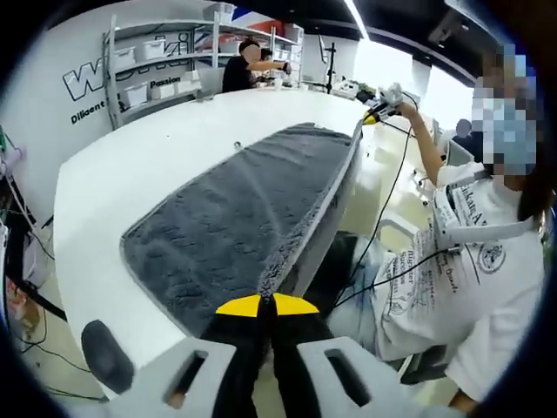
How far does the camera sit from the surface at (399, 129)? 4178 millimeters
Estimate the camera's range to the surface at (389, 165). 2408 millimeters
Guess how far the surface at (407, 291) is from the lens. 293 millimeters
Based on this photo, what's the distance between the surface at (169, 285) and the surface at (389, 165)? 3081 millimeters
